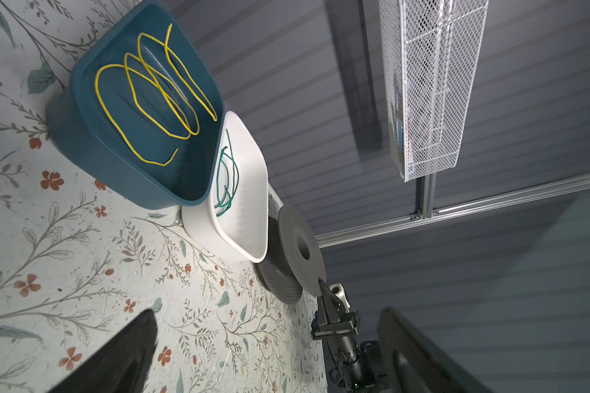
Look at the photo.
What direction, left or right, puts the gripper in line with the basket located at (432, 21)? Right.
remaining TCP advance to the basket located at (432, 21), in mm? 317 millimetres.
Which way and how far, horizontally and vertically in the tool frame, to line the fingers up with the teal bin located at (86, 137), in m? 0.14 metres to the left, then 0.04 metres up.
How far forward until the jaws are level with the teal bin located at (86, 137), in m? 0.12 metres.
